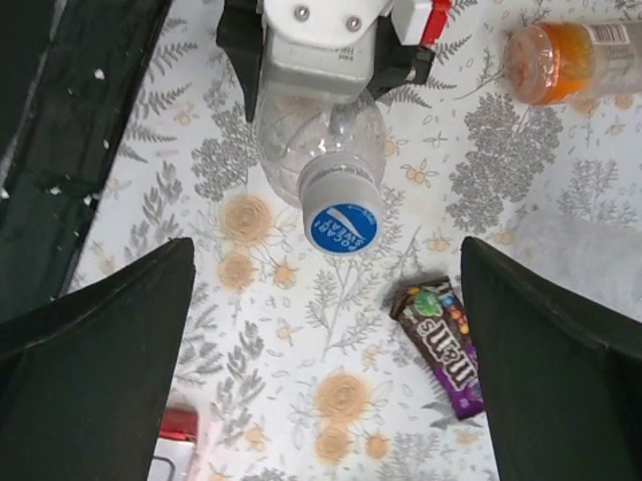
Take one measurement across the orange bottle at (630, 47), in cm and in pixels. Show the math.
True size ≈ 5.6 cm
Opposite edges: (629, 22), (634, 93)
Size in pixels = √((634 - 629)² + (93 - 22)²) = 71 px
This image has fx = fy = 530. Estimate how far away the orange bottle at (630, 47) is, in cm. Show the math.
Distance from the camera = focal length · true size / size in pixels = 530 · 5.6 / 71 = 41.8 cm
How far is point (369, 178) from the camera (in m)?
0.207
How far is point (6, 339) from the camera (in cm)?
7.7
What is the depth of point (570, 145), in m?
0.459
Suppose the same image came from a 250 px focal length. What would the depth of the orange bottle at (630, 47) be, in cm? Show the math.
Distance from the camera = focal length · true size / size in pixels = 250 · 5.6 / 71 = 19.7 cm
